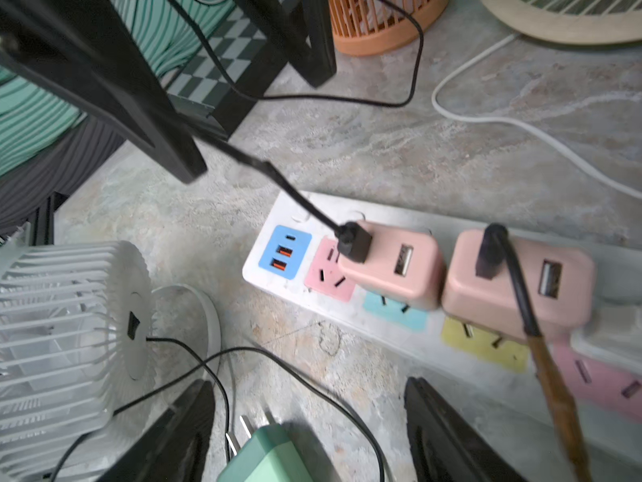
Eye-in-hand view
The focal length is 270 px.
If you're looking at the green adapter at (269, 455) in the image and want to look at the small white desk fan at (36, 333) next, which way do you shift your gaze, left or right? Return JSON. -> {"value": "left"}
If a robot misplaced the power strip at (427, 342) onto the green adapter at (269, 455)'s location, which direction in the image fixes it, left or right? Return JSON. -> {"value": "right"}
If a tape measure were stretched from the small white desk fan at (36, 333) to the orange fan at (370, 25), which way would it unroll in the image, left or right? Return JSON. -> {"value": "right"}
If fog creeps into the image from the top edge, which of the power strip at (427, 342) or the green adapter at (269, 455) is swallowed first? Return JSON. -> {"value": "the power strip"}
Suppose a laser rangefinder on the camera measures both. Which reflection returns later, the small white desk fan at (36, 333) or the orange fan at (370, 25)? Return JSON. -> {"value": "the orange fan"}
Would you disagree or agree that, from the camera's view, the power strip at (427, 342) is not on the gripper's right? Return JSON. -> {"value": "disagree"}
